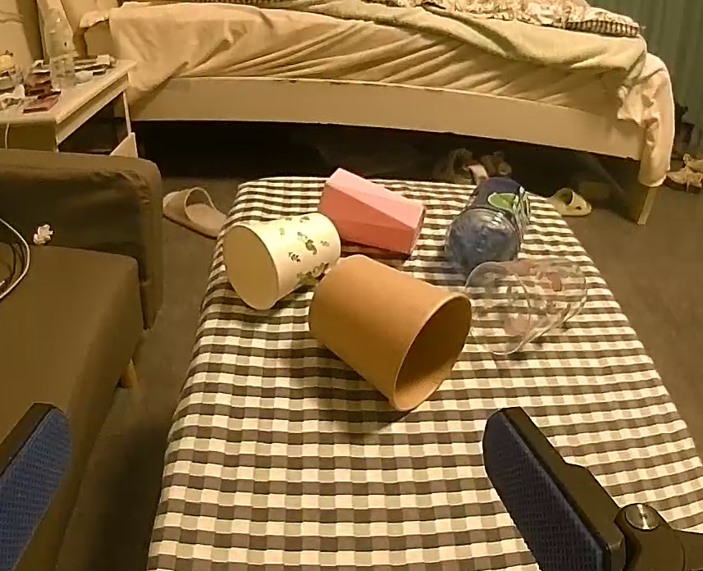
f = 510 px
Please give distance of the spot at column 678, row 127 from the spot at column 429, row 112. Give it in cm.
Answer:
Close to 243.1 centimetres.
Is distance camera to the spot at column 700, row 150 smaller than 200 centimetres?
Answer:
No
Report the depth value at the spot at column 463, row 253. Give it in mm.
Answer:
471 millimetres from the camera.
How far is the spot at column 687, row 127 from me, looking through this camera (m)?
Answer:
That's 2.758 metres.
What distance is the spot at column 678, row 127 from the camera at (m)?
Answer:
Around 2.763 metres.
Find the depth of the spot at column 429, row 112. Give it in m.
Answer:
Roughly 1.472 metres.
